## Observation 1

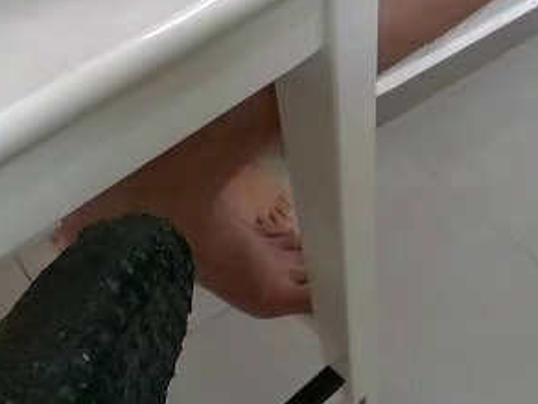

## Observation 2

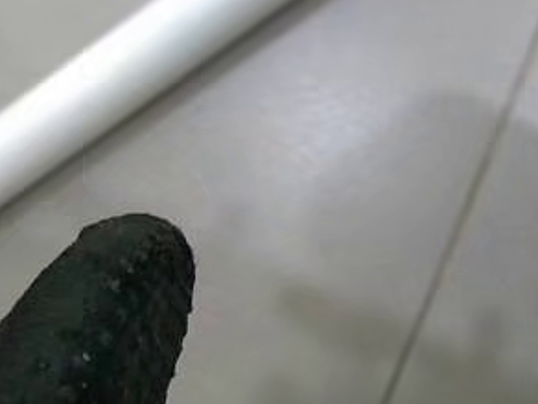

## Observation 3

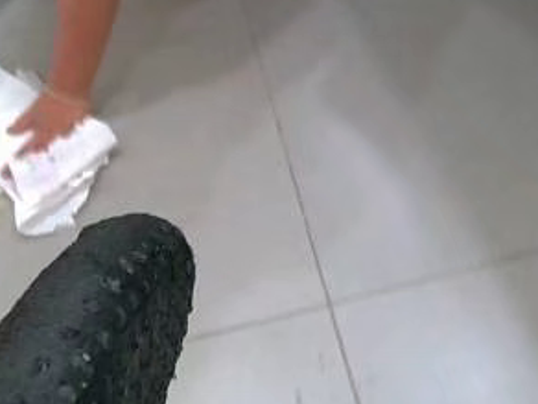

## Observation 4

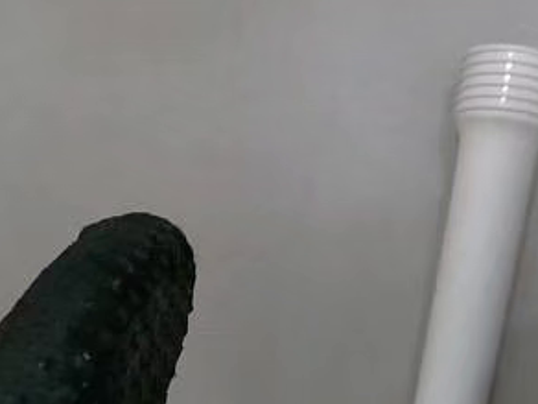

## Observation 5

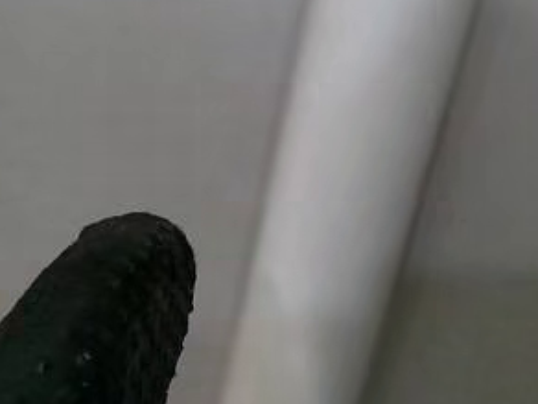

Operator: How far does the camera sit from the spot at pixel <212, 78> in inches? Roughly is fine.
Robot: 9
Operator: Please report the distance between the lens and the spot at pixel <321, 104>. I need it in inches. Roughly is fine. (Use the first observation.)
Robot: 16
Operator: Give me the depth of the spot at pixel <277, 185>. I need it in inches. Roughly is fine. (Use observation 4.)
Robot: 18
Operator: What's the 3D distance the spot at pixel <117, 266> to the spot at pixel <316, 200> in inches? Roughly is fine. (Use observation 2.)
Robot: 10
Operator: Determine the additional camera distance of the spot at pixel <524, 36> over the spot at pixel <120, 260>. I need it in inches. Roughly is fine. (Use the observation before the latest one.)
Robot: 13
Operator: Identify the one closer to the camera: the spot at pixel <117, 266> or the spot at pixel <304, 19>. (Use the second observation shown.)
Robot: spot at pixel <117, 266>
